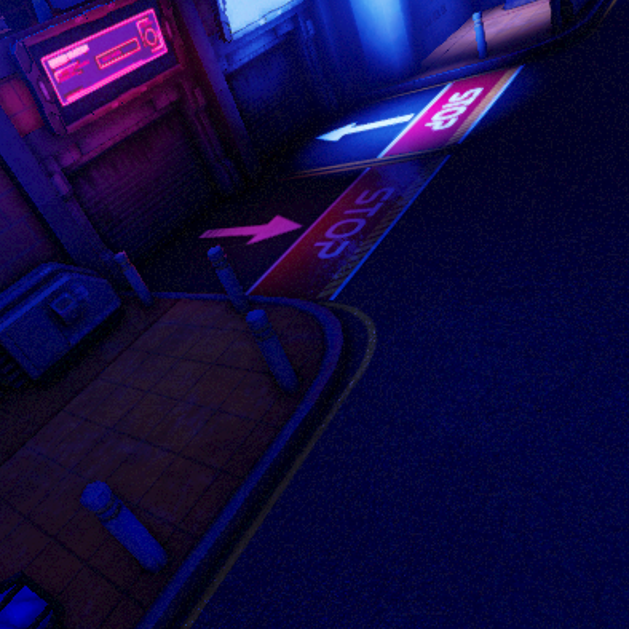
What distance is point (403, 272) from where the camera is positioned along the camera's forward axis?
24.4ft

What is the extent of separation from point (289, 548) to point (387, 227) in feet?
18.9

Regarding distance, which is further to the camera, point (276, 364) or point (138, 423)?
point (138, 423)

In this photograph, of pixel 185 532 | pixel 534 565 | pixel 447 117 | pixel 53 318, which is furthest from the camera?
pixel 447 117

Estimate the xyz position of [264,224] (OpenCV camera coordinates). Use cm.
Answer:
(-113, -189, 1092)

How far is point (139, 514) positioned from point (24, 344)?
410 centimetres

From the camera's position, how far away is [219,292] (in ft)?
29.5

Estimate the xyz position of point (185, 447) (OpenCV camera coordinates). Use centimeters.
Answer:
(-147, 152, 558)

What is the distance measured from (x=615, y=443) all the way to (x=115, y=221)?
10223mm

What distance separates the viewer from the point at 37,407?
7.49 meters

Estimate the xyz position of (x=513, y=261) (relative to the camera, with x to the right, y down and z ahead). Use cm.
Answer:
(244, -65, 674)

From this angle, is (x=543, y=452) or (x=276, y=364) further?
(x=276, y=364)

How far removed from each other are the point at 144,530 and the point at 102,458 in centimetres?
204

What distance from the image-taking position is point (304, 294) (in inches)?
310

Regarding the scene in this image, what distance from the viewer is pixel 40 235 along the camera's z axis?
9286mm

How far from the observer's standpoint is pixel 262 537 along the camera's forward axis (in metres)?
4.52

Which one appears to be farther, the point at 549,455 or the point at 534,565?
the point at 549,455

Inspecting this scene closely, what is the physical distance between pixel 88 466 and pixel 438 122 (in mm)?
10349

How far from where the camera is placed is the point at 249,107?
565 inches

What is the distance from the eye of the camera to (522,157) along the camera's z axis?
9.09 metres

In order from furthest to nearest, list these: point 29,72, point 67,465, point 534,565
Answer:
1. point 29,72
2. point 67,465
3. point 534,565

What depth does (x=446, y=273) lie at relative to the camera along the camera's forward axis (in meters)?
7.02

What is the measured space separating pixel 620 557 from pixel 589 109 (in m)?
8.50
